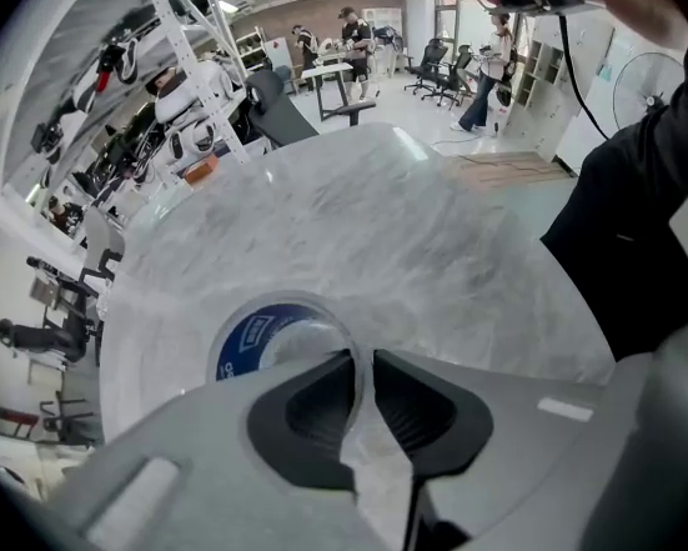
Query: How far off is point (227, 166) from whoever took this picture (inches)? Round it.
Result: 42 inches.
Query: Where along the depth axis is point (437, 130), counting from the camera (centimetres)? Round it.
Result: 188 centimetres.
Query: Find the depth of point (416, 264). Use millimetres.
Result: 164 millimetres.
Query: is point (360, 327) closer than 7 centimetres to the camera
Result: Nope.
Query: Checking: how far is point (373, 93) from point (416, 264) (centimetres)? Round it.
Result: 449 centimetres.
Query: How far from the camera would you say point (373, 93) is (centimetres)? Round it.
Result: 276 centimetres.
